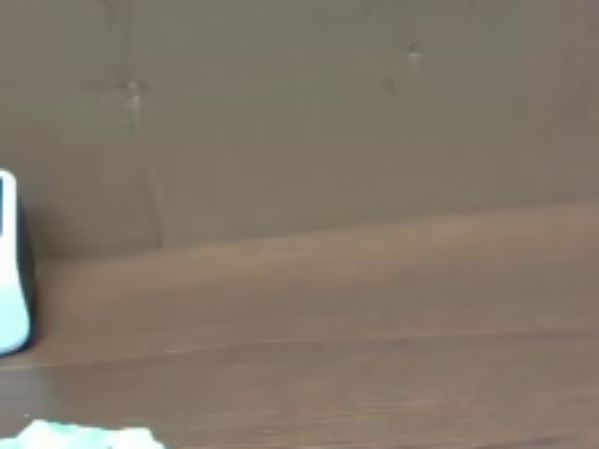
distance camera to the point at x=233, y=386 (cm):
46.1
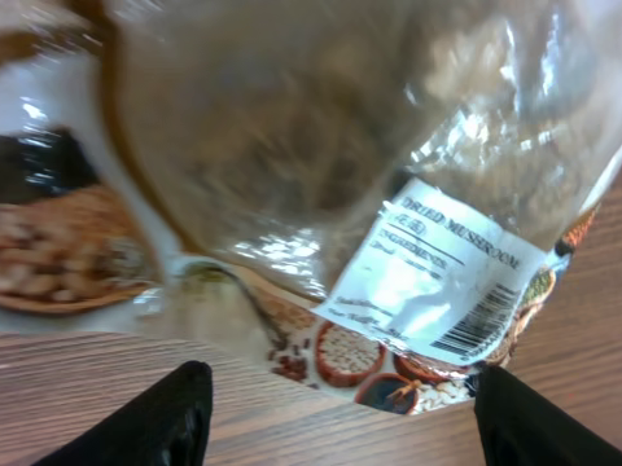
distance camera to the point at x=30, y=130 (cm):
8.0
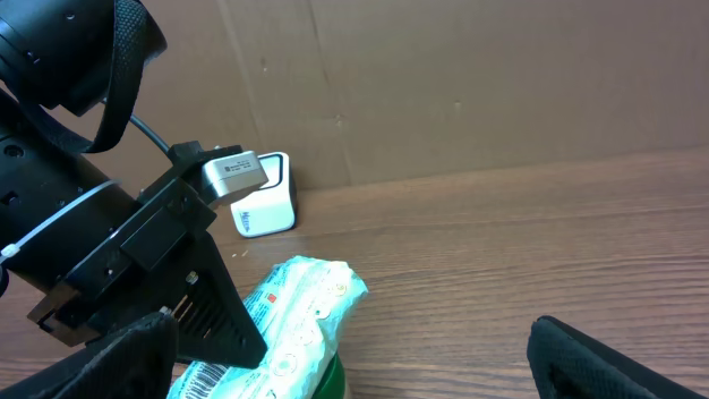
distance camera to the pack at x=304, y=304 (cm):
20.2
